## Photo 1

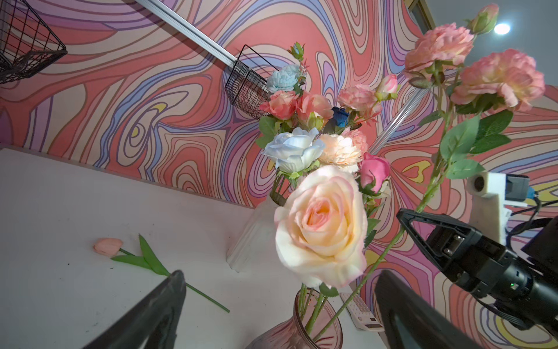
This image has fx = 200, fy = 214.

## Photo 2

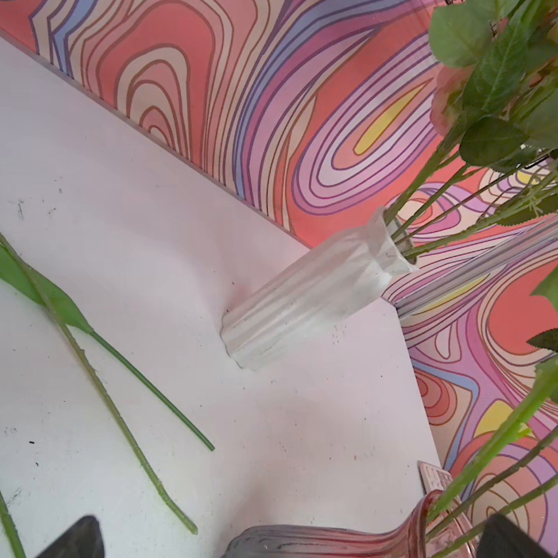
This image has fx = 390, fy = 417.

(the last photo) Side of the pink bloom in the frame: right.
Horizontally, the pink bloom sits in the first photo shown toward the right.
